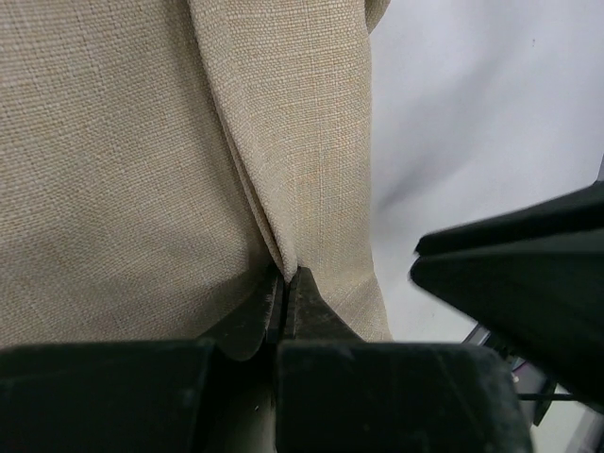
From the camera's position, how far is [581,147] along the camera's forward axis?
0.422 m

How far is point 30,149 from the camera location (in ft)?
0.281

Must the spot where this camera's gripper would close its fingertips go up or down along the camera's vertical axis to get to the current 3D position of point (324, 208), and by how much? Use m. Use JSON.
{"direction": "up", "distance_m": 0.026}

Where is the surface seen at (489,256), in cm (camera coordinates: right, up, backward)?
(6.8, -0.9, -13.4)

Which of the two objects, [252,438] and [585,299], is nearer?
[252,438]

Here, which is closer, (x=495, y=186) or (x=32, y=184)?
(x=32, y=184)

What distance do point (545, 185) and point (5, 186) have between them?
1.390 ft

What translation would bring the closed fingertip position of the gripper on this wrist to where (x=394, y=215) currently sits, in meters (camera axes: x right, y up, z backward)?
(0.055, 0.025, -0.051)

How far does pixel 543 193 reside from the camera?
375mm

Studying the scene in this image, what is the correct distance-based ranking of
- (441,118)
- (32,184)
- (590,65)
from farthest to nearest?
(590,65) → (441,118) → (32,184)

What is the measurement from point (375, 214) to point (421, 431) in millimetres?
162

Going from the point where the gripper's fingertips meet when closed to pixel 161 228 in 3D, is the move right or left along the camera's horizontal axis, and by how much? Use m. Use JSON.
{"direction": "left", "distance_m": 0.038}

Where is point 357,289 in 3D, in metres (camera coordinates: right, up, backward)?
(0.025, -0.028, -0.178)

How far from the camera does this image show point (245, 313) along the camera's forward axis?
0.093m

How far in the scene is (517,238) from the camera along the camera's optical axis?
14.4 centimetres

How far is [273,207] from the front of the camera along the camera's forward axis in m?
0.127

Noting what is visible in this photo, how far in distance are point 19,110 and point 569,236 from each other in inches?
6.41

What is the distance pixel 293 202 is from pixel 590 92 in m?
0.405

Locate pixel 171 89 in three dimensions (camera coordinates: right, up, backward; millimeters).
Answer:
(-37, 40, -102)

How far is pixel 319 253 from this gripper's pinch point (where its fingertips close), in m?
0.014

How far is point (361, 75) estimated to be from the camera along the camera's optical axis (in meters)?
0.132

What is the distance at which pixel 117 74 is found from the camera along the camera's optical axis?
0.092 metres

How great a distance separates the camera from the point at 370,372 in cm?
3.2

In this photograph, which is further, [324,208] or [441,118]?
[441,118]

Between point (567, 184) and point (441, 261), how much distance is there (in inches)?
15.23

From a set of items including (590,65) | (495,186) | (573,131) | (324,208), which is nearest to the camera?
(324,208)

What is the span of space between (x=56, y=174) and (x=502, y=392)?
10.2cm
